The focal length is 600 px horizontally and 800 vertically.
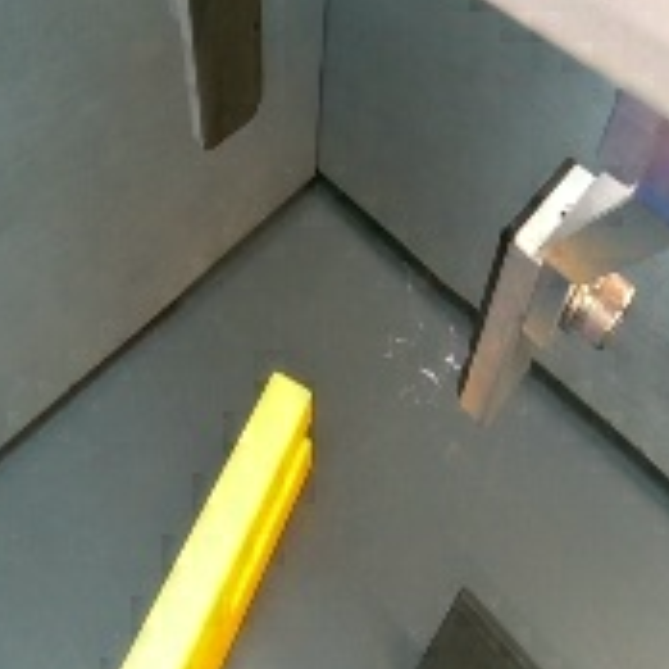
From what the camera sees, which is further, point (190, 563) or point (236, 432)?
point (236, 432)

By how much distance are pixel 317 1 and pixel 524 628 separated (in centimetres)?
31.2

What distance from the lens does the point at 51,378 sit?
1.046 ft

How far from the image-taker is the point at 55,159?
0.316 m

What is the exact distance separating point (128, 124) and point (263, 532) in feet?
0.626

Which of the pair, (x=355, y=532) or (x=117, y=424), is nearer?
(x=355, y=532)

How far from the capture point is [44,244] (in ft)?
1.032

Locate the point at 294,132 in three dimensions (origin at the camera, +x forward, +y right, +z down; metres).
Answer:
(0.399, -0.027, -0.100)

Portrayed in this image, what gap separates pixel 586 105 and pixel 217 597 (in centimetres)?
26.9

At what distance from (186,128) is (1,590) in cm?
21.3

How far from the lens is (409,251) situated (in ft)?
1.280

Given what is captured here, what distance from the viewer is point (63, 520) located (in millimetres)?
296

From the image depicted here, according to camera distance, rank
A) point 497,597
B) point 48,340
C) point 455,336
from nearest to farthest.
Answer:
point 497,597 < point 48,340 < point 455,336

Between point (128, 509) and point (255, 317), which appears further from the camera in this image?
point (255, 317)

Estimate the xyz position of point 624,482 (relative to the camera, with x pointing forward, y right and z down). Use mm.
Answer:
(320, 151, 58)

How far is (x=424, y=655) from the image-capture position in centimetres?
25.8

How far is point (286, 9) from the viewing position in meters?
0.391

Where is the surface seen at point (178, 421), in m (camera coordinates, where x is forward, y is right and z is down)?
(0.327, -0.086, 0.036)

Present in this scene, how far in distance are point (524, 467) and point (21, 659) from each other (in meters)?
0.257

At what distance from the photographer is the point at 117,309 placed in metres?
0.337

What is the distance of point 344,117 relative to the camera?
0.402 m

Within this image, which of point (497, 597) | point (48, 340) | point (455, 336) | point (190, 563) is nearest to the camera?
point (190, 563)

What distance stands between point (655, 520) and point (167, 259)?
0.935 ft
